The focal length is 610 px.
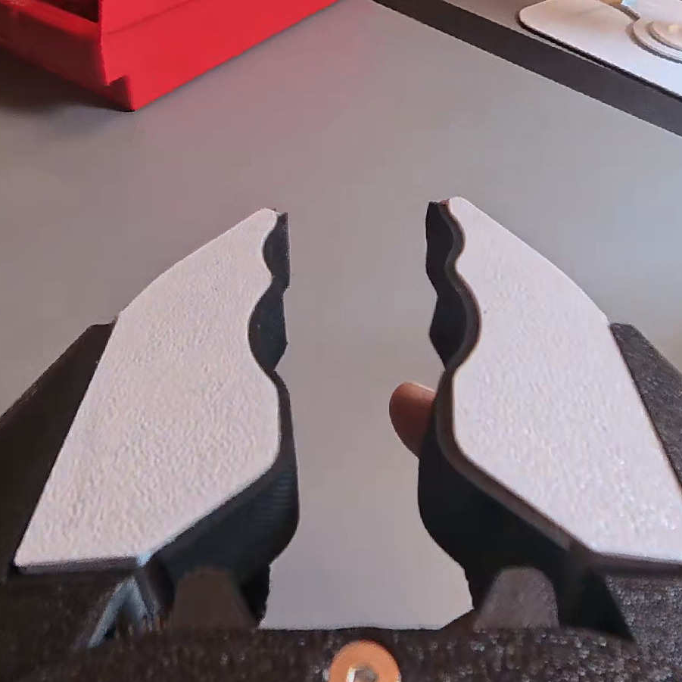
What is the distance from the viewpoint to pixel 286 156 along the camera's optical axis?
1.042 feet

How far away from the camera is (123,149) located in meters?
0.315

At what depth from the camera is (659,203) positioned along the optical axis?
1.009ft

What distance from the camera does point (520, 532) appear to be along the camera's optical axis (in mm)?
69

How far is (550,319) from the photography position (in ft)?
0.307

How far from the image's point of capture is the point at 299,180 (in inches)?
12.03

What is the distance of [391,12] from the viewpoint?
1.455ft

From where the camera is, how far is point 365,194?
0.300 metres

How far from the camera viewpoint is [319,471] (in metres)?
0.210

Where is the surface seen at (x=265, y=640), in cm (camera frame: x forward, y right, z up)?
(5.7, -0.6, -2.5)
